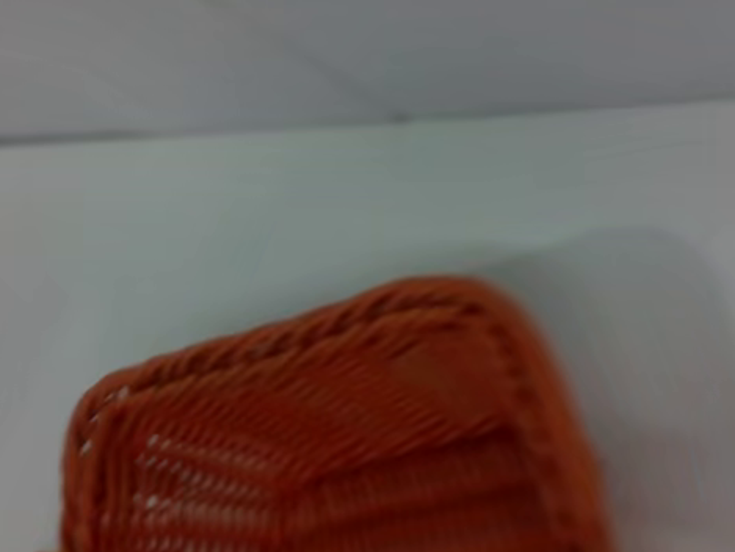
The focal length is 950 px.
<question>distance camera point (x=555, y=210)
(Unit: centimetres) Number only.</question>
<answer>37.2</answer>
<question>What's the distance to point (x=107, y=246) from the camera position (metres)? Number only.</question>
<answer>0.516</answer>
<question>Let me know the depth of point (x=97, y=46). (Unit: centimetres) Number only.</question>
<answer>42.5</answer>
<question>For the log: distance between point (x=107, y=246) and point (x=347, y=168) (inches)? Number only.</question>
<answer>6.3</answer>
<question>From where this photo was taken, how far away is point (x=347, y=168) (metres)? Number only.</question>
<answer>0.427</answer>
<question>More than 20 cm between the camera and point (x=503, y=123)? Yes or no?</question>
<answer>Yes.</answer>
